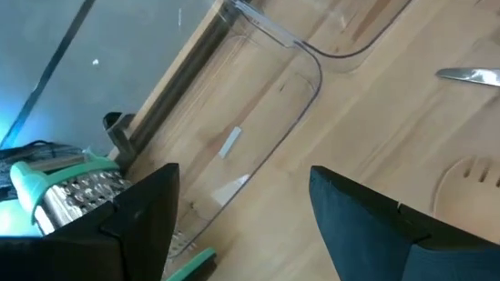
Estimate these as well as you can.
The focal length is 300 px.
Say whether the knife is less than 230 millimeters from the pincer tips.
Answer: No.
